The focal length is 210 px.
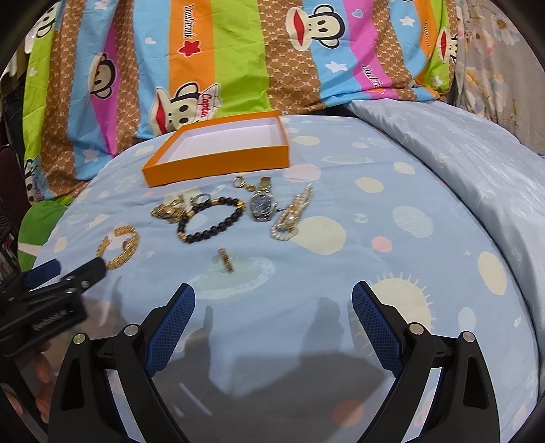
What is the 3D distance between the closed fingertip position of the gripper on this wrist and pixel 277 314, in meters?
0.021

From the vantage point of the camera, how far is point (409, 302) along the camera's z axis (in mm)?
125

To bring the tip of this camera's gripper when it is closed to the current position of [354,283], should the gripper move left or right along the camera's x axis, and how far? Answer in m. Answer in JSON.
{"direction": "right", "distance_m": 0.058}

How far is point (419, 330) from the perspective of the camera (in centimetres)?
6.3

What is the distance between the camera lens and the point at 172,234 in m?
0.197

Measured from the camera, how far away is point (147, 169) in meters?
0.247

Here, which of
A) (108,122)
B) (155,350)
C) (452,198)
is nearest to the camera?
(155,350)

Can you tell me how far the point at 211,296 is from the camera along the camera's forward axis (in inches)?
5.73

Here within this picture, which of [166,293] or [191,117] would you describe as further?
[191,117]

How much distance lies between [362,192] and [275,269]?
0.134 metres

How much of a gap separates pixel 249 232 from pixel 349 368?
137 mm

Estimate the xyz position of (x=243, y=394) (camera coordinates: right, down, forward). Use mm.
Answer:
(-18, 98, 96)

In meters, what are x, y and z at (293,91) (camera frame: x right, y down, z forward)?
(0.051, -0.361, 0.468)

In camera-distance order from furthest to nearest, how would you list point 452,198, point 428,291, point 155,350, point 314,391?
point 452,198
point 428,291
point 314,391
point 155,350

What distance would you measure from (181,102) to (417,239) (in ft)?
1.979

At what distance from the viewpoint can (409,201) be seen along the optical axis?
8.02 inches

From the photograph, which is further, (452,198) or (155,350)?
(452,198)

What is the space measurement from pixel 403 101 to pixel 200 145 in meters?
0.634

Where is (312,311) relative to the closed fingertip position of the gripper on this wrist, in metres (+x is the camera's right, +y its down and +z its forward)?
(0.025, 0.019, 0.003)

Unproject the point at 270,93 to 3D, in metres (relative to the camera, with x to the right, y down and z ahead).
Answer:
(-0.008, -0.359, 0.476)

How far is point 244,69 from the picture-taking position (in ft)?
1.471

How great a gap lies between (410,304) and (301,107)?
0.534 m

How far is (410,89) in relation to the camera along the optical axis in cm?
49.6

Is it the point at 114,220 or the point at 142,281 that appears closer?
the point at 142,281

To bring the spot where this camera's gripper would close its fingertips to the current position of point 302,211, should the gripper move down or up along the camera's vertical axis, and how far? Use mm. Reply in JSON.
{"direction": "up", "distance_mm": 54}

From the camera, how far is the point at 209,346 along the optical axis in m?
0.119

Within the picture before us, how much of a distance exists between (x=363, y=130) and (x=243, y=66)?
14.42 inches
